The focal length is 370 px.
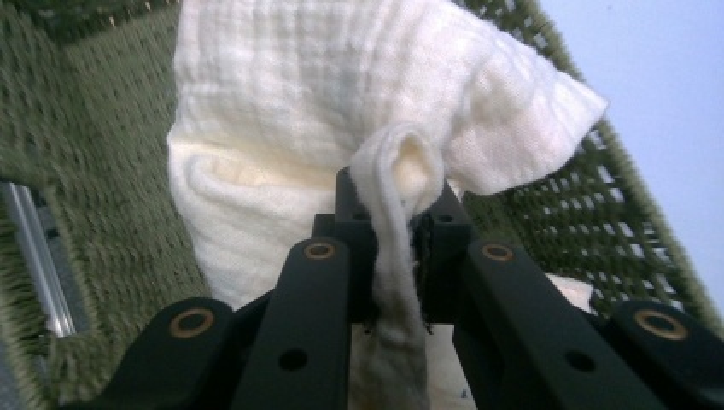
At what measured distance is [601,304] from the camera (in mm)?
202

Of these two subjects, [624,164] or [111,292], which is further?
[111,292]

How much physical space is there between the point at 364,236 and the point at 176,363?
0.046 metres

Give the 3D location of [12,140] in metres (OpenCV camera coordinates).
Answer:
(-0.177, -0.033, 0.186)

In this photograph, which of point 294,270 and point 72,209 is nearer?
point 294,270

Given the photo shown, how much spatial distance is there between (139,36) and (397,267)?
11.77 inches

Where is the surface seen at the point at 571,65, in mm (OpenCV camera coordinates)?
(95, -63, 167)

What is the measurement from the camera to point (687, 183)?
0.278 m

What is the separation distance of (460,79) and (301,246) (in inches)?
2.55

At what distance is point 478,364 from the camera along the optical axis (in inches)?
2.93

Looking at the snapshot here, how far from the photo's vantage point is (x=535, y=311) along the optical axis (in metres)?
0.060

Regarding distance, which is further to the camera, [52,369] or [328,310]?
[52,369]

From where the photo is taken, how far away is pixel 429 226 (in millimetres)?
87

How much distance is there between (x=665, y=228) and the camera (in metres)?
0.157

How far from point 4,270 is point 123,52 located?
195mm

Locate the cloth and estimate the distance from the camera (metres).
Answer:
(393, 212), 0.086 metres

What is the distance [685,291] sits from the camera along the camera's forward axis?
0.507 feet

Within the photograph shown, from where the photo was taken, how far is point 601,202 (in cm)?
18.0
